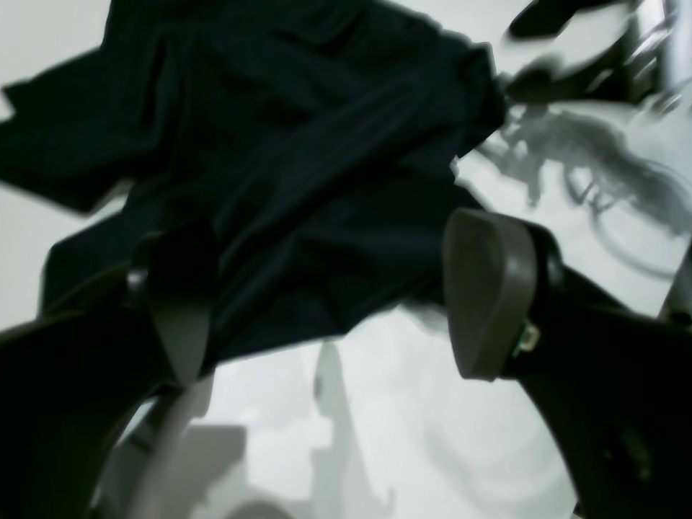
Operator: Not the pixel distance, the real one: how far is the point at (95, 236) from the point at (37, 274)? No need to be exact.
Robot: Approx. 41 mm.
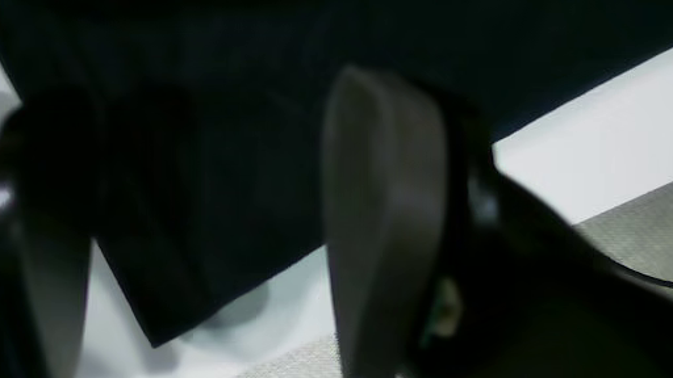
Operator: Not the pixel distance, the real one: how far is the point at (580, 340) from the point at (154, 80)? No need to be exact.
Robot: Approx. 154 mm.
